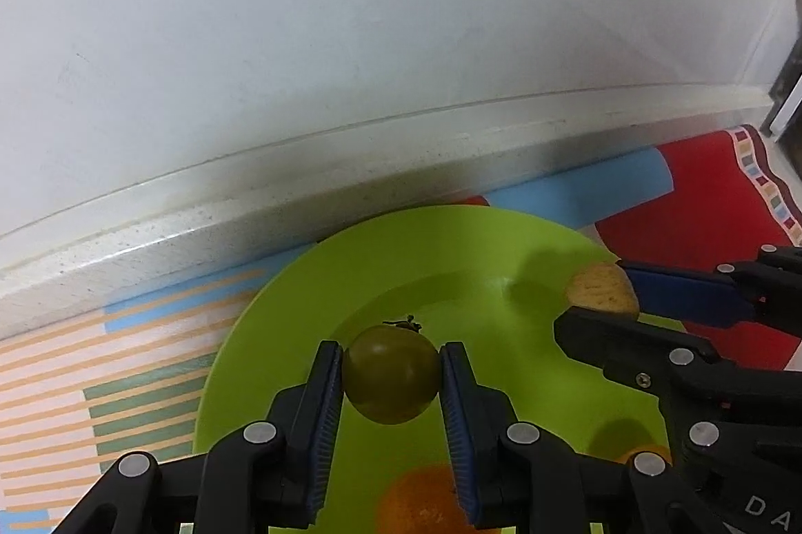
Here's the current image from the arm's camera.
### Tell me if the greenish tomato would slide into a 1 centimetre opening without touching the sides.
No.

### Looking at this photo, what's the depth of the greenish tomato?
~10.5 centimetres.

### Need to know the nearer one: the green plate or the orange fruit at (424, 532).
The orange fruit.

